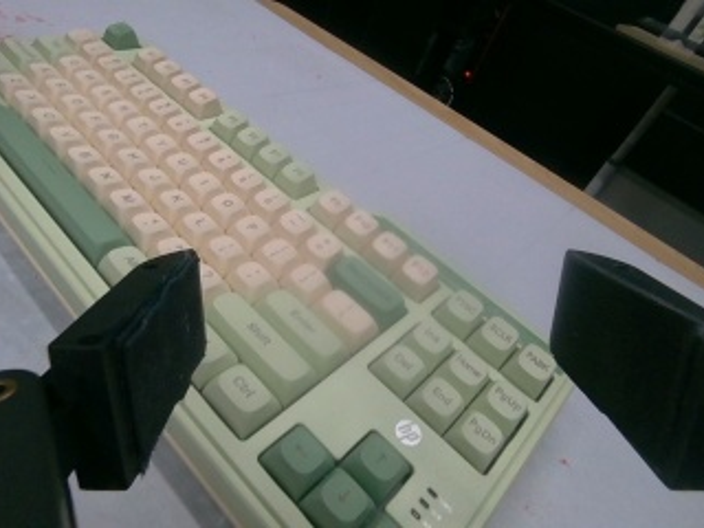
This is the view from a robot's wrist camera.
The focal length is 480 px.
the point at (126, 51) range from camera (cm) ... 31.8
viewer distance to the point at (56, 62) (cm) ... 28.3
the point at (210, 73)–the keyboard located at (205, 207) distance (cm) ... 22.5
